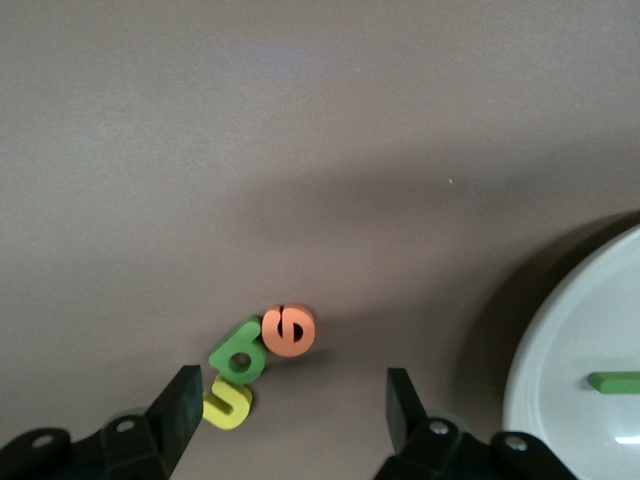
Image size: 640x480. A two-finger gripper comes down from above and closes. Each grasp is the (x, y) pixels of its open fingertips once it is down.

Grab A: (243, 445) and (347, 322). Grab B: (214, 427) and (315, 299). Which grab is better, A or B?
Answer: B

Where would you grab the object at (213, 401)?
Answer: [[207, 324], [279, 378]]

